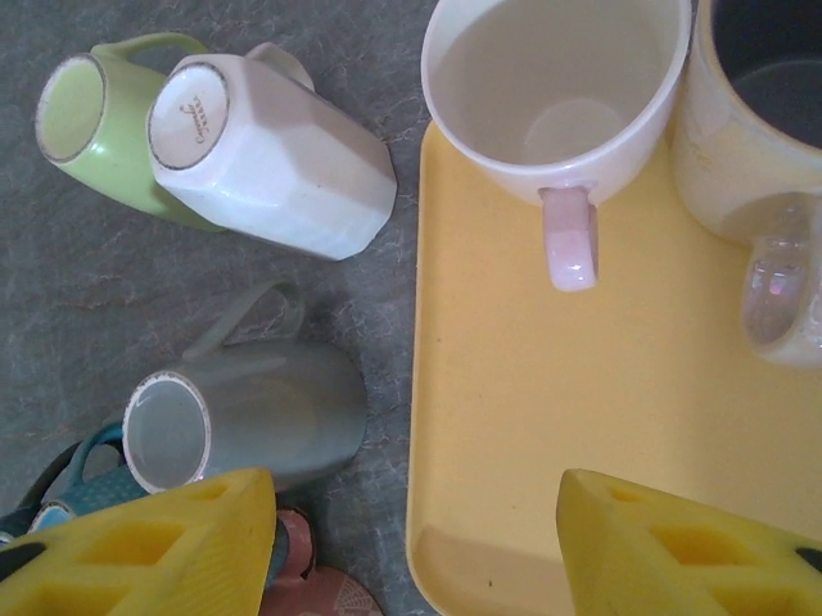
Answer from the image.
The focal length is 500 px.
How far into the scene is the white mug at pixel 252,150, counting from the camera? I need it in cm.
20.0 cm.
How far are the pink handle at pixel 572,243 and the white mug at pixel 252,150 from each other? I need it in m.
0.129 m.
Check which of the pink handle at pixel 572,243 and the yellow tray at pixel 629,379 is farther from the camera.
The yellow tray.
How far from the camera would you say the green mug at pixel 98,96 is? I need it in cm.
24.3 cm.
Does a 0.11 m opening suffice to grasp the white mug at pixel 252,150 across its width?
Yes.
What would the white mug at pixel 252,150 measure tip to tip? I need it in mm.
124 mm.
